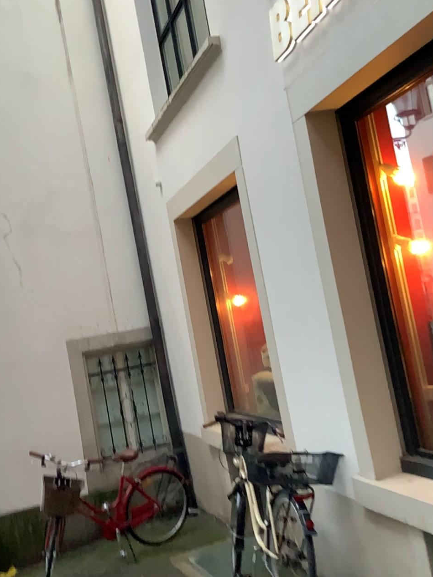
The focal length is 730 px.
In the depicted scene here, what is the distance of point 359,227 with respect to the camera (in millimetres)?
3845

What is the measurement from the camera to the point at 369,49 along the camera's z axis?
123 inches

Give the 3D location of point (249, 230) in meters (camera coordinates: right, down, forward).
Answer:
(0.22, -0.39, 4.86)

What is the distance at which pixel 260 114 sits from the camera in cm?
435

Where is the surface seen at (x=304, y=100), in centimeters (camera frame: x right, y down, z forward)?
(45, -96, 371)

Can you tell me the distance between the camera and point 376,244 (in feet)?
12.5

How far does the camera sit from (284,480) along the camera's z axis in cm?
396

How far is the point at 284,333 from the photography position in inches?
179

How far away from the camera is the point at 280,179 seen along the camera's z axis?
13.9 feet

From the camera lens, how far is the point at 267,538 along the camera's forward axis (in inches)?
178

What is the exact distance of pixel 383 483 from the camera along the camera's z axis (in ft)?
11.8

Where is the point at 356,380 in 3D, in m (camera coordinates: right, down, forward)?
(0.71, 0.47, 3.75)
